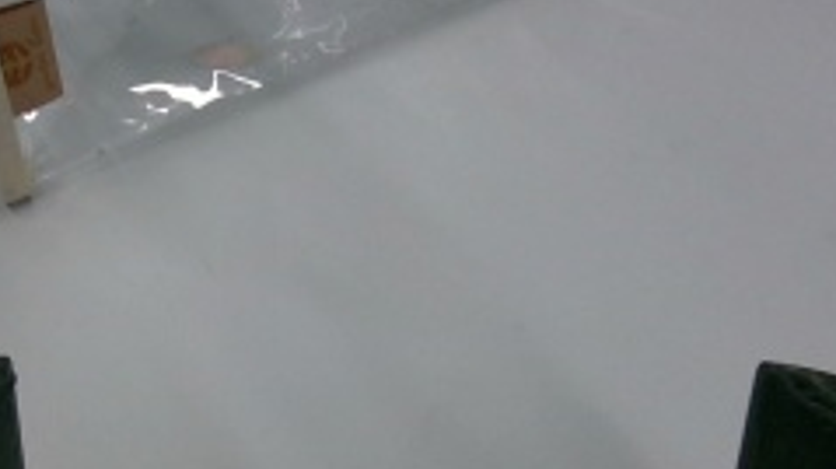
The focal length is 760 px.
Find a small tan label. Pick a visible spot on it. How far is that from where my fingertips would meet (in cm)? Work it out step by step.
Where the fingertips would meet: at (373, 386), depth ≈ 11.2 cm
Small tan label: at (19, 19), depth ≈ 20.1 cm
Ahead = object depth − fingertip depth = 20.1 − 11.2 = 8.9 cm
Right of the fingertips ≈ -8.7 cm
Down from the fingertips ≈ -9.2 cm
Total distance = √(ahead² + right² + down²) = √(8.9² + (-8.7)² + (-9.2)²) = 15.5 cm
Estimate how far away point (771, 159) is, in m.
0.251
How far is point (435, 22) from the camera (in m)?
0.292
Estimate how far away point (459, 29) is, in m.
0.289
